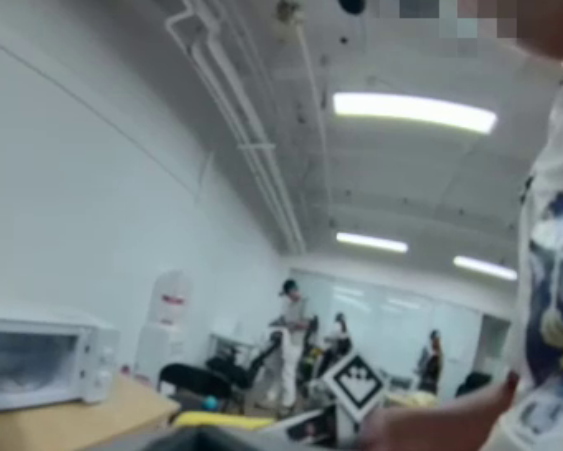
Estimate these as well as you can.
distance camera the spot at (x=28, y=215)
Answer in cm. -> Around 87.1 cm
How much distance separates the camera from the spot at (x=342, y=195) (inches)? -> Around 207.0 in
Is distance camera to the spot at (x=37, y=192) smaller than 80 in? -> Yes
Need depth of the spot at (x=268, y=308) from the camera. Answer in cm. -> Around 569.7 cm
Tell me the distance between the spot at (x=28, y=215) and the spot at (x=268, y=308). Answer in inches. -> Around 210.2 in
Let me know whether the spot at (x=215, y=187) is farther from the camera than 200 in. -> No
